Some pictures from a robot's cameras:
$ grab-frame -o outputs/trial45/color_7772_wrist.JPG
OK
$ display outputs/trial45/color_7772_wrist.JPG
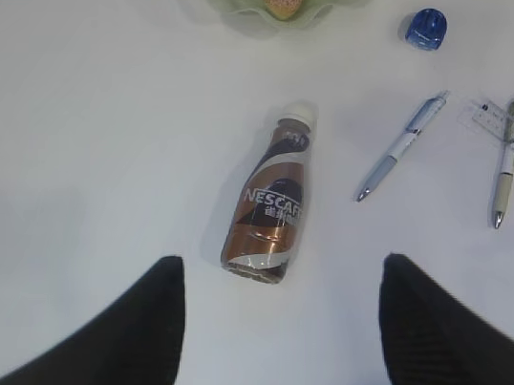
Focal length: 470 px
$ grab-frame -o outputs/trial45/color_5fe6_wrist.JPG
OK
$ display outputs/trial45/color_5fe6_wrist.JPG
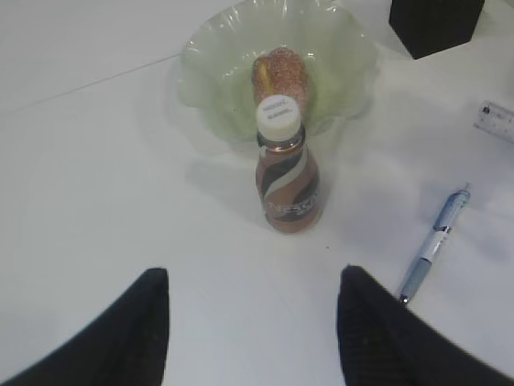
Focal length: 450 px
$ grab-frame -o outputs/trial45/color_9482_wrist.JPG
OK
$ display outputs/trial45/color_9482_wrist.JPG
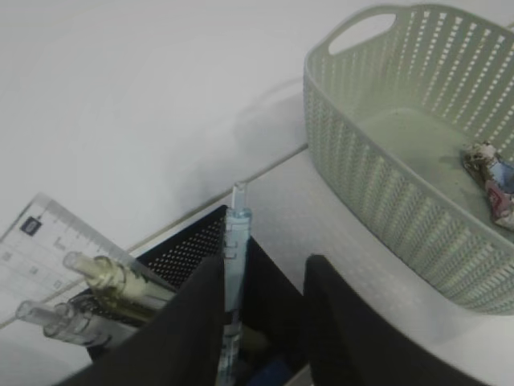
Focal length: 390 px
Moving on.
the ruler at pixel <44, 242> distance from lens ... 122 millimetres.
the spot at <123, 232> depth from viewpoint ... 285 millimetres.
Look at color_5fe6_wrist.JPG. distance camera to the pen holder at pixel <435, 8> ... 469 millimetres.
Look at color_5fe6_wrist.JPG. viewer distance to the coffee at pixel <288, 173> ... 357 millimetres.
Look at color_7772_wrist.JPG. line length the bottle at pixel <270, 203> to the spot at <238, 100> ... 135 millimetres.
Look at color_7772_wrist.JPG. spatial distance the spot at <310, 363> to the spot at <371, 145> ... 212 millimetres.
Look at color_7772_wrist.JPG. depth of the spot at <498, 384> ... 67 millimetres.
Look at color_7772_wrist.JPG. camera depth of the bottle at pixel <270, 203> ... 396 millimetres.
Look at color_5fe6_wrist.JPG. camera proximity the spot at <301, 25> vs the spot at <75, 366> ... The spot at <75, 366>.
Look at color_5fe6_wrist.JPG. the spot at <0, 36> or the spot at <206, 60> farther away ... The spot at <0, 36>.
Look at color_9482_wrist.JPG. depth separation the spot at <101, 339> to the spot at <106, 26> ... 307 millimetres.
